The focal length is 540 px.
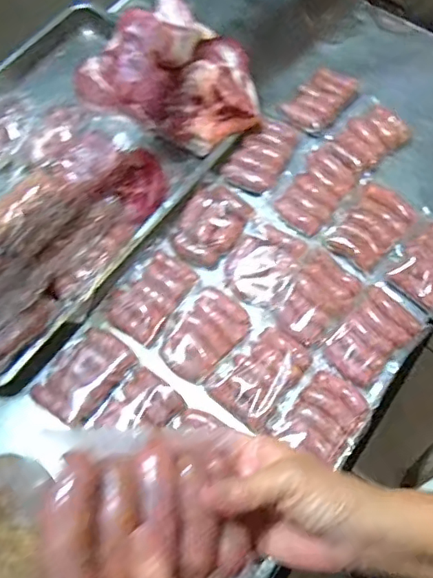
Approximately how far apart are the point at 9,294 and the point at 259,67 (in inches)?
22.87

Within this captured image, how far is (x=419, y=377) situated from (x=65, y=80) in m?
0.947

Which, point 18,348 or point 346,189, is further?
point 346,189

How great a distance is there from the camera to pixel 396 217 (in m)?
0.786

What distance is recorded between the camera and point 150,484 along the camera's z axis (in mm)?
320

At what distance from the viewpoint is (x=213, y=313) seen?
2.442 ft

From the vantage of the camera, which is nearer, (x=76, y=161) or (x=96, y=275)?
(x=96, y=275)

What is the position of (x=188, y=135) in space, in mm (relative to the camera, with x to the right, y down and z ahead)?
(-42, -234, 840)

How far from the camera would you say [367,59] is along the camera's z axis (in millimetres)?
958

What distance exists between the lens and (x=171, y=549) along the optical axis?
306 mm

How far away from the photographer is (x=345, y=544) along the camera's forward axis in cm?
33.1

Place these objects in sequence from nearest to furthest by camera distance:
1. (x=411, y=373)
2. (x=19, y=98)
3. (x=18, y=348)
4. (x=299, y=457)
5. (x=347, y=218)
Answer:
1. (x=299, y=457)
2. (x=18, y=348)
3. (x=347, y=218)
4. (x=19, y=98)
5. (x=411, y=373)

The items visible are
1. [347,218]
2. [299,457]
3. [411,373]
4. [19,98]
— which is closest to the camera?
[299,457]

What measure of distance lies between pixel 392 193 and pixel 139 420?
498mm

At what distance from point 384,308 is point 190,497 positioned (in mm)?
485

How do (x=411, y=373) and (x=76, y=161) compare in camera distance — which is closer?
(x=76, y=161)

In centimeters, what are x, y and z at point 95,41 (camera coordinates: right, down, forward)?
(-20.6, -42.2, 96.0)

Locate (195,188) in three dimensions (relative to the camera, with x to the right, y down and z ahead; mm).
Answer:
(-30, -151, 826)

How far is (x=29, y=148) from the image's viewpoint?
853mm

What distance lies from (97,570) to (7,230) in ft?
1.985

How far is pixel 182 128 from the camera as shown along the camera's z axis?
834mm

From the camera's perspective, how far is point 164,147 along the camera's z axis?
2.946ft

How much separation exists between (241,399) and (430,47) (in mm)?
722
